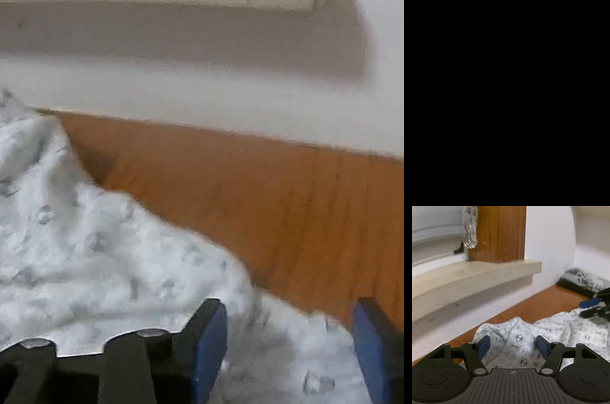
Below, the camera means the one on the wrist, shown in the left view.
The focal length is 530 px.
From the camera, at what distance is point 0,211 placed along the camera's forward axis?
0.733ft

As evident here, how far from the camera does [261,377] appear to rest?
0.128 m

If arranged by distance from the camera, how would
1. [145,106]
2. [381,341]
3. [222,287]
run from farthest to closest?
[145,106] > [222,287] > [381,341]

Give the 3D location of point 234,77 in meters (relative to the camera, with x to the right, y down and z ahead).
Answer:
(0.017, -0.068, 0.286)

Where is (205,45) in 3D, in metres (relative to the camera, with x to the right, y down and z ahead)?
(0.001, -0.085, 0.281)

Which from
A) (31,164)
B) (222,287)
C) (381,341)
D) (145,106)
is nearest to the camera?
(381,341)

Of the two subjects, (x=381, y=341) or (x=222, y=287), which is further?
(x=222, y=287)

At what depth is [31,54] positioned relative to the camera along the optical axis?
330 millimetres

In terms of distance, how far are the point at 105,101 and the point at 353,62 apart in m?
0.156

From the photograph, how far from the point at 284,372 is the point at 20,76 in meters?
0.289

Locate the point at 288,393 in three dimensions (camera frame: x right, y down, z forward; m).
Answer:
(0.020, 0.047, 0.122)

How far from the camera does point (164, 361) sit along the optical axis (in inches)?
3.70

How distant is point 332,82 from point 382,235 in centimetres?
8.8

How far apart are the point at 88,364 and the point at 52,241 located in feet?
0.397

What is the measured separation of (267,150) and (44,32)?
0.161 metres

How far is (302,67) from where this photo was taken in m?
0.267

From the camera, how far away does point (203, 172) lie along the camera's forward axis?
27.4 centimetres

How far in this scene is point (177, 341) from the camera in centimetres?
10.1

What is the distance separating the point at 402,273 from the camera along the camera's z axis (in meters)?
0.209

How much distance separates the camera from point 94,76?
1.050ft

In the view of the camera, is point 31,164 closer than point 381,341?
No

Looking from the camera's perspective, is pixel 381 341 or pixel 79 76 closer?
pixel 381 341

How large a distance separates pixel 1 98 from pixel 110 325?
17.7 centimetres
